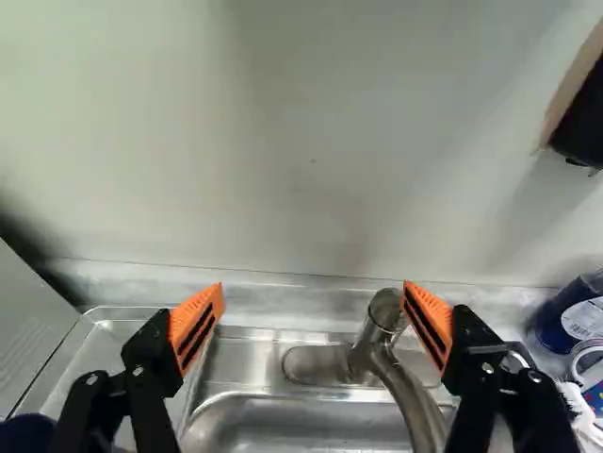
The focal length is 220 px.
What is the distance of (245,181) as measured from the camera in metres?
0.28

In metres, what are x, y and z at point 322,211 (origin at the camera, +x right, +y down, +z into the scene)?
(0.016, -0.031, 0.302)

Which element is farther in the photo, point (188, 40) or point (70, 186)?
point (70, 186)

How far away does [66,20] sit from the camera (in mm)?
176

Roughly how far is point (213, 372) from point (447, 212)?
0.42 m

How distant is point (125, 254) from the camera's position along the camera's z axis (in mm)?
370

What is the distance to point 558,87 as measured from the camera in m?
0.20

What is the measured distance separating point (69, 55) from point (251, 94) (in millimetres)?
168

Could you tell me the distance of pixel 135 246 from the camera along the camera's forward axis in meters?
0.36

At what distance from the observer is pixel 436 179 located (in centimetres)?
26.6

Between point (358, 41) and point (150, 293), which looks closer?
point (358, 41)

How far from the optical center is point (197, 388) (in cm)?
32.4

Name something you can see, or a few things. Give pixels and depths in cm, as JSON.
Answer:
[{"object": "wall", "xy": [282, 142], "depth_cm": 24.3}]

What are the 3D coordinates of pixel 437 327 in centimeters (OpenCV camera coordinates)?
(7.2, 5.2, 12.7)

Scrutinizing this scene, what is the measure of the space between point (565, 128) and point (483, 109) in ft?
0.30

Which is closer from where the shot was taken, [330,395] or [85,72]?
[85,72]

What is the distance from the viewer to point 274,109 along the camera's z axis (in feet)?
0.72

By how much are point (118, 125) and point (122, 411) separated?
0.871 ft
